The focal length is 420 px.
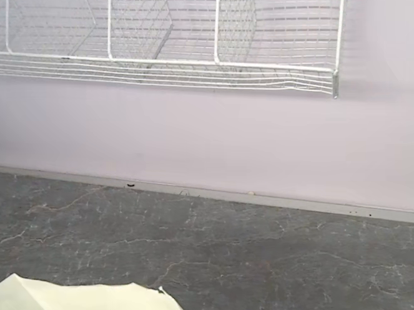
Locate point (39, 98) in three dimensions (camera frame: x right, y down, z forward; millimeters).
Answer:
(-273, -81, 756)

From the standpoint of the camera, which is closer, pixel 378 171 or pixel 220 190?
pixel 378 171

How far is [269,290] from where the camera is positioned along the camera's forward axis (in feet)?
1.811

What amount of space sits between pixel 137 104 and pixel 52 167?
0.274 meters

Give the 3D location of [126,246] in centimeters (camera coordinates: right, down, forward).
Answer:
(-12.3, 13.7, 66.2)

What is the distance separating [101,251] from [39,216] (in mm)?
156

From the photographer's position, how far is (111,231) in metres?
0.693

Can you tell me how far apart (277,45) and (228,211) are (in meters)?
0.257

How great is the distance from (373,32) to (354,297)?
1.014 ft

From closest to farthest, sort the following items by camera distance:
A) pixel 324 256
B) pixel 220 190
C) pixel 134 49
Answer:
pixel 324 256
pixel 134 49
pixel 220 190

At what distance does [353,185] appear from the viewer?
635mm

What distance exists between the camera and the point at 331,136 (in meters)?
0.599

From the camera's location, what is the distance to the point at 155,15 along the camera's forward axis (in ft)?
1.900

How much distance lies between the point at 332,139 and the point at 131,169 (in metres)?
0.377

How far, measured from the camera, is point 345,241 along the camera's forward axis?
23.12 inches

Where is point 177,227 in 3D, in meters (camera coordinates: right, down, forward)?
(-0.044, 0.111, 0.672)

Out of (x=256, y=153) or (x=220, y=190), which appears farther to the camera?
(x=220, y=190)

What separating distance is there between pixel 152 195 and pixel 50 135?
0.219m

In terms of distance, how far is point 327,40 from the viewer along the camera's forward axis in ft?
1.682

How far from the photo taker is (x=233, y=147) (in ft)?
2.211

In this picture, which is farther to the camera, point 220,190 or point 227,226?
point 220,190

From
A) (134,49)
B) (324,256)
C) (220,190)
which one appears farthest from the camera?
(220,190)

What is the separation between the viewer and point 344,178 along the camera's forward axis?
63.5 cm
